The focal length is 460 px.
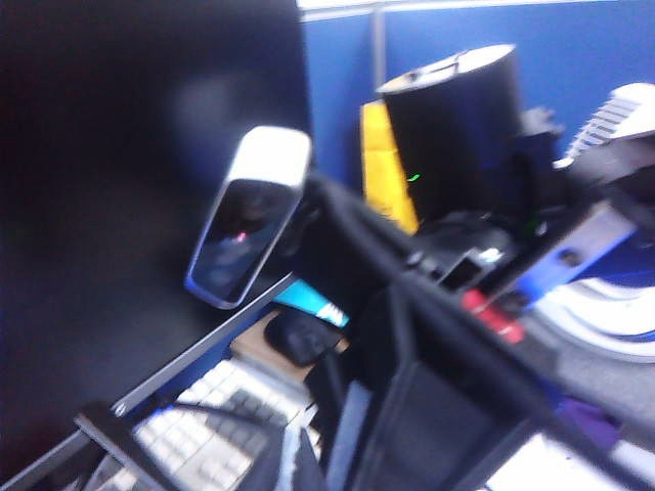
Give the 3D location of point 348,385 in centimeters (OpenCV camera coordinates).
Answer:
(0.4, 4.9, 16.3)

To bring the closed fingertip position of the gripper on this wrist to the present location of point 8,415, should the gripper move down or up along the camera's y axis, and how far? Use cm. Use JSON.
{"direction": "down", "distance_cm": 7.4}

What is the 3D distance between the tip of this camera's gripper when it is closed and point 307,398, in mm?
531

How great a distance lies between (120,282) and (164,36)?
0.18 metres

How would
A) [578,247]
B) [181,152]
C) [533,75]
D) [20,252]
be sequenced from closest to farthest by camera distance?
[578,247] → [20,252] → [181,152] → [533,75]

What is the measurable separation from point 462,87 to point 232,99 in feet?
0.87

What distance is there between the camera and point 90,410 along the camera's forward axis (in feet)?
1.18

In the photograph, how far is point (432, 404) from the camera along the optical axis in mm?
136

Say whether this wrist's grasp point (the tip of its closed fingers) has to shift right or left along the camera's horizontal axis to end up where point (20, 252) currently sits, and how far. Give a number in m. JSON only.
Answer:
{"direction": "left", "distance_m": 0.185}

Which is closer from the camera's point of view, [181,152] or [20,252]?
[20,252]

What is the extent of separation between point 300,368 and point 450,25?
0.56 metres

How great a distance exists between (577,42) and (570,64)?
0.03m

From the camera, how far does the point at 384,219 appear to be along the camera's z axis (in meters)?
0.17

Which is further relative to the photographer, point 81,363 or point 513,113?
point 81,363

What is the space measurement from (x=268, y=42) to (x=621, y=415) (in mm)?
528

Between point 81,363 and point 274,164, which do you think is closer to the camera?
point 274,164

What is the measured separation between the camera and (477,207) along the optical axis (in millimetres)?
207

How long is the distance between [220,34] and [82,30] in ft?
0.38

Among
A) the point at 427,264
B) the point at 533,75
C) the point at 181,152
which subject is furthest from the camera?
the point at 533,75

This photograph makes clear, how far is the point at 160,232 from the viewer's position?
0.37 metres

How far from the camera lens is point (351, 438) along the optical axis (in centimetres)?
13.5

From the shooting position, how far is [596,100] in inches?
25.60

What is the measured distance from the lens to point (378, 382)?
0.14 m

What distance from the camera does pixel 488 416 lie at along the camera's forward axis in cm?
13.8

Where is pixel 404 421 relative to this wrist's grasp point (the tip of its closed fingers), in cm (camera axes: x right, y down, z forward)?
(2.9, 1.2, 3.7)

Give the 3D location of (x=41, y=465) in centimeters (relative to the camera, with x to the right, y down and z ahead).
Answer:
(-21.4, 15.9, 33.6)

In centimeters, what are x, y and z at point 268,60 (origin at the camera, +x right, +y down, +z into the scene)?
(-6.2, -17.1, 42.8)
